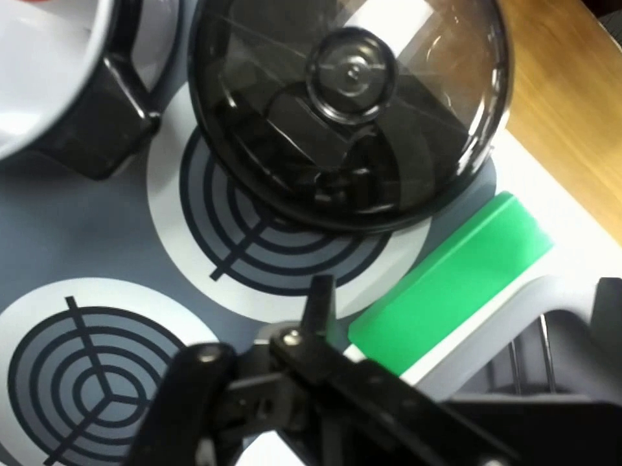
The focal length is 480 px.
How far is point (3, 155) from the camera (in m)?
0.132
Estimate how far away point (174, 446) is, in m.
0.082
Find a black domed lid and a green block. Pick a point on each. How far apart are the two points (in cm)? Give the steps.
Black domed lid: pixel (350, 89), depth ~ 17.4 cm
Green block: pixel (495, 246), depth ~ 19.0 cm
Gap across the image ~ 8.1 cm
Depth gap = 19.0 - 17.4 = 1.6 cm
Straight-line distance = sqrt(gap across the image**2 + depth gap**2) = sqrt(8.1**2 + 1.6**2) = 8.3 cm
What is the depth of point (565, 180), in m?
0.727
